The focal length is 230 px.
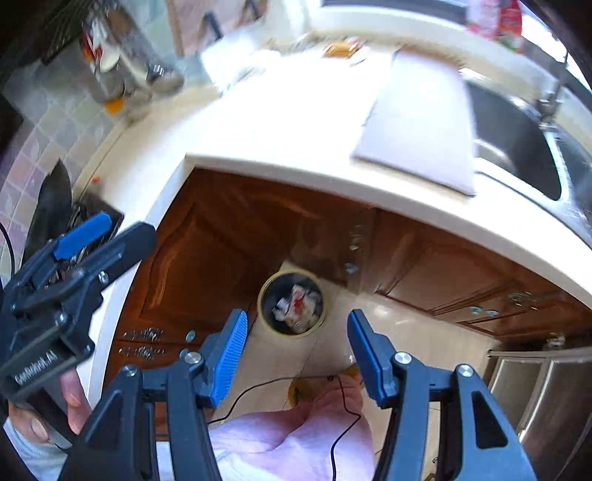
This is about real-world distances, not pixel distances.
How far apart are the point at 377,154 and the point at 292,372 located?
2.947ft

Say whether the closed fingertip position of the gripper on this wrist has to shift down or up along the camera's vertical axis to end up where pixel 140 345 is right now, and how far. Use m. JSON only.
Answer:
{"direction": "down", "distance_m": 0.175}

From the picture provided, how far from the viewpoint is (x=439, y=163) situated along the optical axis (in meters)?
0.223

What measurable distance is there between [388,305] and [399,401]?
2.974 ft

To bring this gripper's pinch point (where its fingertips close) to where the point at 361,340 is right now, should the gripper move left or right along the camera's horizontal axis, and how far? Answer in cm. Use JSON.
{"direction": "right", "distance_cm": 2.8}

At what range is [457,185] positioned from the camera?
20.8cm

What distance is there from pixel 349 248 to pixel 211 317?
46.8cm

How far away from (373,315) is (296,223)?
59.7 centimetres

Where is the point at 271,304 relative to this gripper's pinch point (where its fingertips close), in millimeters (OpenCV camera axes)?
(-93, 156, 728)

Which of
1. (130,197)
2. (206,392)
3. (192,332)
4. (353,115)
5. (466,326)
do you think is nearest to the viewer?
(206,392)

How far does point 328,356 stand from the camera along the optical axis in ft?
2.850

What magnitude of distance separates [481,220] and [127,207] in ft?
1.912

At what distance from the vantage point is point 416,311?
0.814 metres

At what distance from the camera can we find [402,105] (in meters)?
0.270

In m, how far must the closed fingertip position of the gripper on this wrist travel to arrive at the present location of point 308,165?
0.208

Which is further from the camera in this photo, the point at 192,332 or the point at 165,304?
the point at 192,332

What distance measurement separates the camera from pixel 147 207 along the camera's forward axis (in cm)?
33.6

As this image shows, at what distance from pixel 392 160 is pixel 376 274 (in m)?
0.402

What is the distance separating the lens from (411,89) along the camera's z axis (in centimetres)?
28.2

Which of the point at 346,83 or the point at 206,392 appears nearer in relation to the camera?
the point at 206,392

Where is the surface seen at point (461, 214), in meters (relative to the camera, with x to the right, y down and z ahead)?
(0.188, -0.045, 0.205)

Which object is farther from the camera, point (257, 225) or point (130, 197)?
point (257, 225)

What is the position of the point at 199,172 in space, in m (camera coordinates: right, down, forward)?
(-0.202, -0.171, 0.423)

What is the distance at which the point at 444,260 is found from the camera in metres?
0.335

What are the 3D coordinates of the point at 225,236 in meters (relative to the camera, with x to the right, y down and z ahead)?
(-0.191, -0.048, 0.602)

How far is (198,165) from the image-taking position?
37.5 cm

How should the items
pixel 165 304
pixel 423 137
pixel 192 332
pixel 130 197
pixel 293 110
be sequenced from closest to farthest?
pixel 423 137
pixel 293 110
pixel 130 197
pixel 165 304
pixel 192 332
